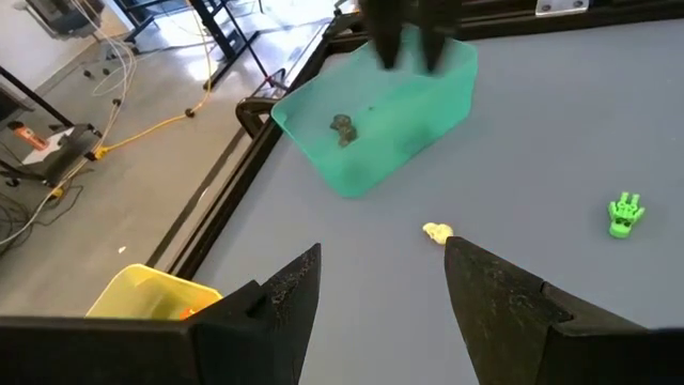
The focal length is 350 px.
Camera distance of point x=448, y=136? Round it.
Estimated at 35 centimeters.
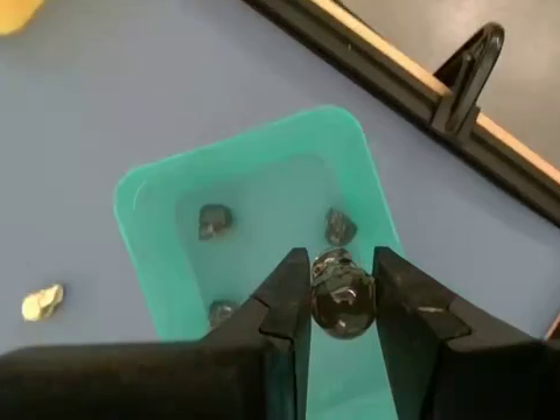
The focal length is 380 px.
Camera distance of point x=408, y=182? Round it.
Estimated at 25 centimeters.
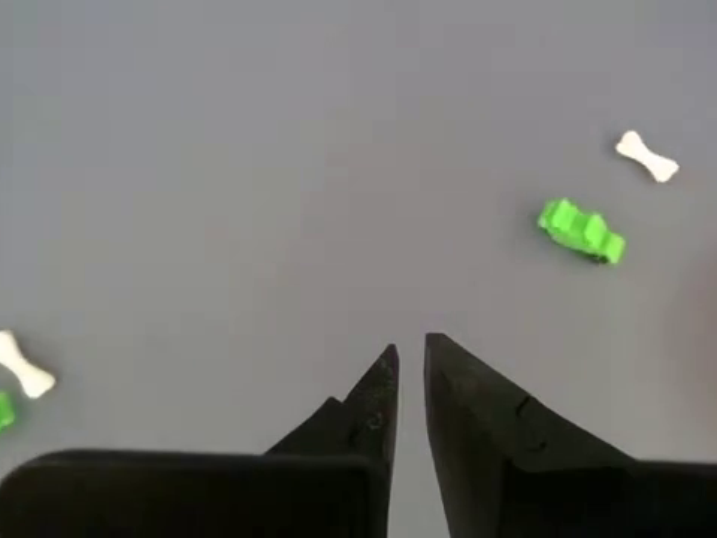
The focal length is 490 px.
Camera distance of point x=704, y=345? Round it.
Estimated at 20 centimeters.
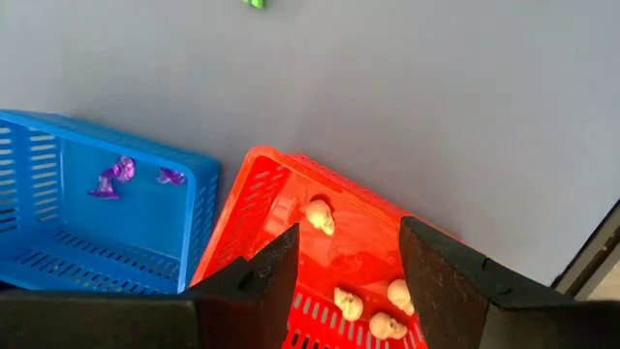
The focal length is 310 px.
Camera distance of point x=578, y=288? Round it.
Estimated at 19 centimeters.
